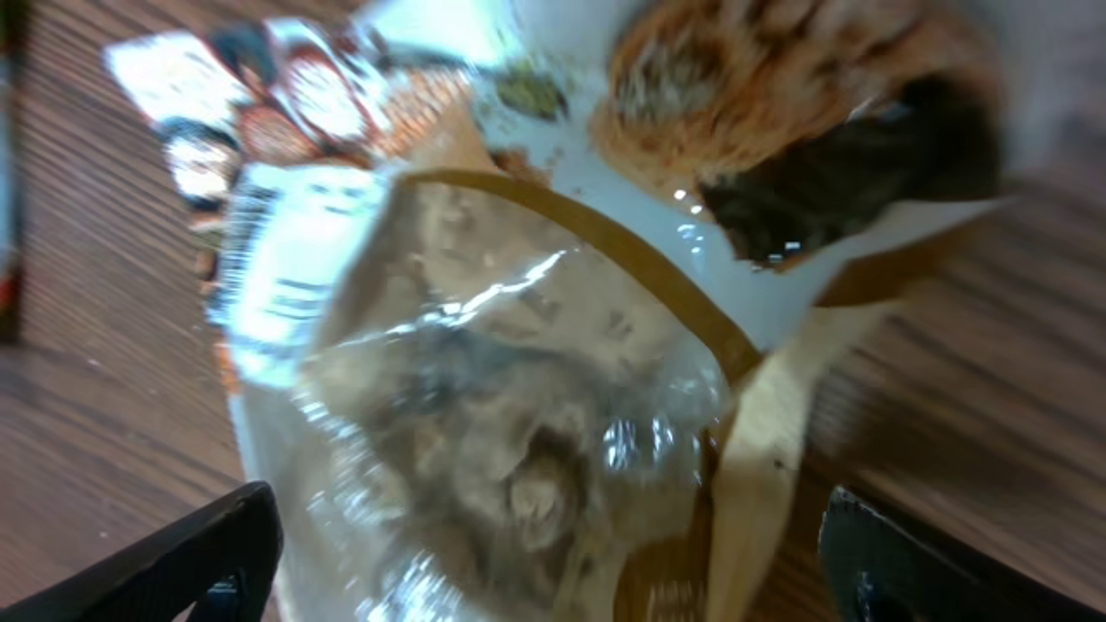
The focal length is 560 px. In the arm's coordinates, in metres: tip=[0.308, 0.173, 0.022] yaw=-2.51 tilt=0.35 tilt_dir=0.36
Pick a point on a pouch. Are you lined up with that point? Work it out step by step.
Pouch: pixel (517, 380)
Going straight down, the gripper lands at: (571, 467)
Gap right in the image ~ -0.012 m
Gap up in the image ~ 0.014 m
Image right, in the arm's axes = (cos(yaw), sin(yaw)) = (cos(-2.51), sin(-2.51)) = (-0.807, -0.590)
Image up, in the arm's axes = (-sin(yaw), cos(yaw)) = (0.590, -0.807)
Move = gap right * image right + gap up * image up = -0.012 * (-0.807, -0.590) + 0.014 * (0.590, -0.807) = (0.018, -0.004) m
Goal = tip + move = (0.308, 0.173) + (0.018, -0.004) = (0.326, 0.169) m
Distance to move = sqrt(0.018**2 + (-0.004)**2) = 0.018 m
Lined up (within 0.02 m)? 0.018 < 0.02, so yes
